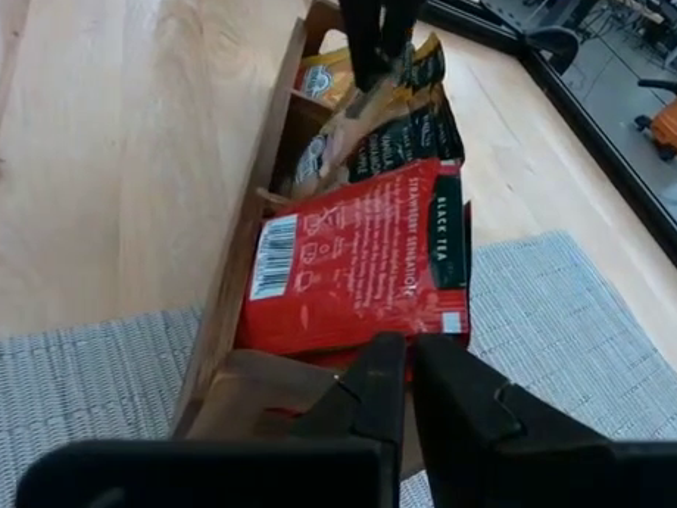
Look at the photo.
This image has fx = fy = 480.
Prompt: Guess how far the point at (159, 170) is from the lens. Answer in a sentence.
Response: Measured from the camera, the point at (159, 170) is 0.232 meters away.

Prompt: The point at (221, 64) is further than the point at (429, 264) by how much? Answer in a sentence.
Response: From the camera, the point at (221, 64) is more distant than the point at (429, 264) by 0.185 meters.

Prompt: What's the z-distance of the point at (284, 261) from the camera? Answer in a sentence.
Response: Relative to the camera, the point at (284, 261) sits at a depth of 0.148 meters.

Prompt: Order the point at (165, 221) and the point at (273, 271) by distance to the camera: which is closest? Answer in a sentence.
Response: Measured from the camera, the closer of the point at (165, 221) and the point at (273, 271) is the point at (273, 271).

